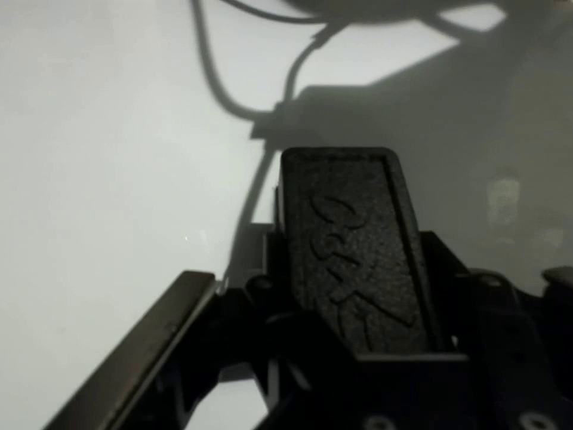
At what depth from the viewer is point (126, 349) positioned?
0.307 ft

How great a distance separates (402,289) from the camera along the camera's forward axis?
0.14 meters

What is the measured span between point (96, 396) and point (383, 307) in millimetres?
83

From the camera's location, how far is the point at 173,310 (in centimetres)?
10.7

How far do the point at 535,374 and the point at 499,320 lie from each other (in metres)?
0.02

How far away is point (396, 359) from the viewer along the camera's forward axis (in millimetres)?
97

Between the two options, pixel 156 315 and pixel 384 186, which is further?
pixel 384 186

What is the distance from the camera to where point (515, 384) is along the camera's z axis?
80 millimetres

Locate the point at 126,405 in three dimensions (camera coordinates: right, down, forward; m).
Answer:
(-0.029, 0.035, 0.079)

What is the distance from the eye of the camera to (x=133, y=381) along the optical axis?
0.08 meters

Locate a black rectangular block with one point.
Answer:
(351, 239)

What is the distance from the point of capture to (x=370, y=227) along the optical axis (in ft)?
0.50

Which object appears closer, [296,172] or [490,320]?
[490,320]

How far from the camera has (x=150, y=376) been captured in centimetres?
8.6

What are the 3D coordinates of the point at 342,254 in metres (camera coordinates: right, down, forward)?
(0.018, 0.013, 0.144)

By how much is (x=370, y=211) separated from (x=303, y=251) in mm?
31
